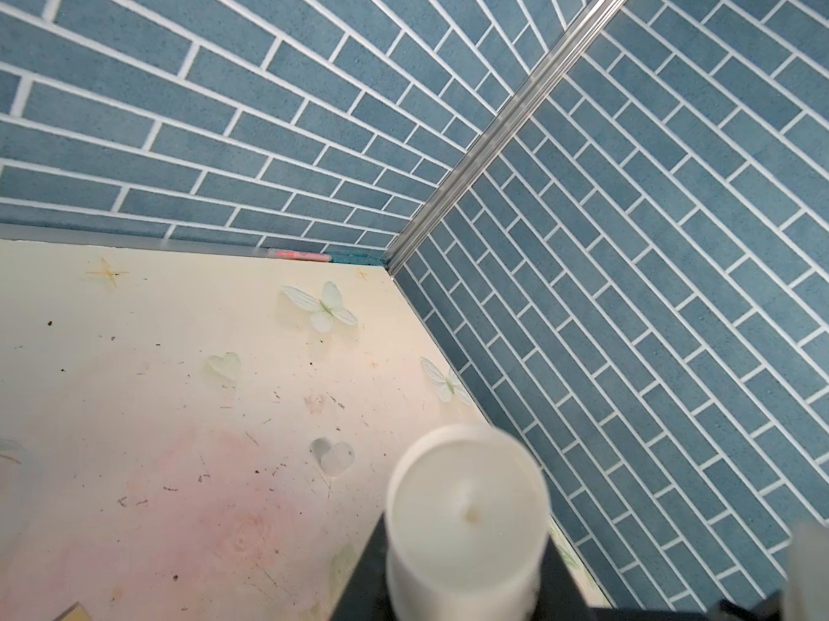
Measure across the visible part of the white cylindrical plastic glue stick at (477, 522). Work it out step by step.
Physical span ≈ 2.2 cm
Opposite edges: (385, 522), (548, 522)
Span in pixels = 548 - 385 = 163 px
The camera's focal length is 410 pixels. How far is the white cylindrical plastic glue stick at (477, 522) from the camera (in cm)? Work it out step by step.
Distance = focal length * physical span / span in pixels = 410 * 2.2 / 163 = 5.5 cm
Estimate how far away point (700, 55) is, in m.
0.610
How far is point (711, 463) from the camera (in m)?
0.609
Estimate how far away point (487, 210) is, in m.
0.776
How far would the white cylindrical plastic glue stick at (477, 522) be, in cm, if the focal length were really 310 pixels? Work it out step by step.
Distance = focal length * physical span / span in pixels = 310 * 2.2 / 163 = 4.2 cm
